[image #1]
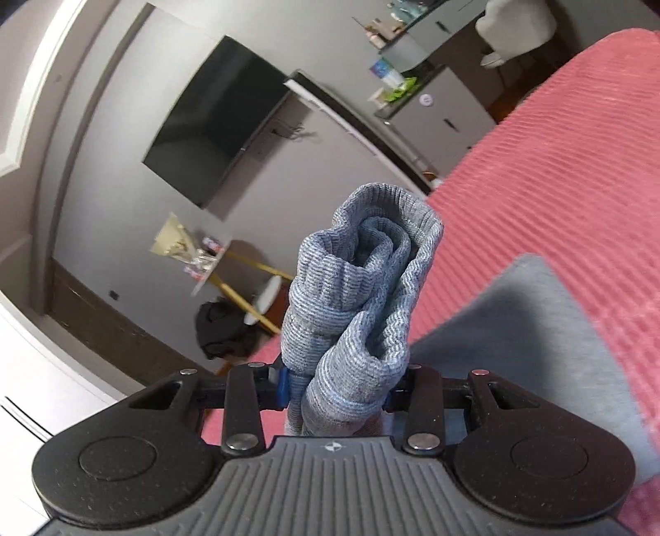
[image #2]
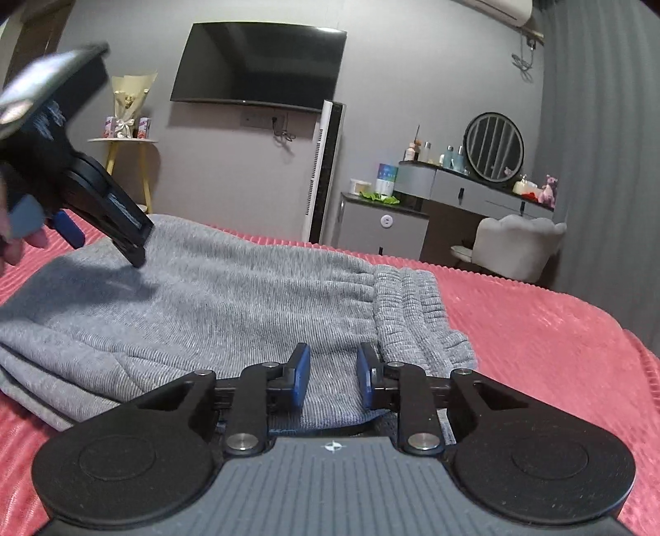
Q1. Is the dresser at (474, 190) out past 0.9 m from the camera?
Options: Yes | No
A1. Yes

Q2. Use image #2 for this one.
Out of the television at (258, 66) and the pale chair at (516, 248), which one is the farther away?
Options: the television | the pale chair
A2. the television

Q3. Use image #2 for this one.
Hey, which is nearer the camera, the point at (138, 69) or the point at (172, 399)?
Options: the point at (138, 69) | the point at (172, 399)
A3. the point at (172, 399)

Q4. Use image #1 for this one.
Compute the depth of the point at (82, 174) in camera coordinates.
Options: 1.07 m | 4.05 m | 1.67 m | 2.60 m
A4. 1.67 m

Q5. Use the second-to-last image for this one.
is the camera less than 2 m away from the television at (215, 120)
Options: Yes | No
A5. Yes

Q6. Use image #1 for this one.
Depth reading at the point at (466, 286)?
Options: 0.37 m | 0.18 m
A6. 0.37 m

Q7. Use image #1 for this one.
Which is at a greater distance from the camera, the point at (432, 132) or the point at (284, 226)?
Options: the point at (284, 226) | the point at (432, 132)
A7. the point at (284, 226)

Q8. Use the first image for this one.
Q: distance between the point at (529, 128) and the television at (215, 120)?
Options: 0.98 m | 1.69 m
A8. 1.69 m

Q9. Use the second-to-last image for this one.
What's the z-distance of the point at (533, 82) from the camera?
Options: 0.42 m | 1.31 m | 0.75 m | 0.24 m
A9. 1.31 m

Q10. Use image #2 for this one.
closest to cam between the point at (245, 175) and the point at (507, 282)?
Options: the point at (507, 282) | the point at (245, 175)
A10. the point at (507, 282)

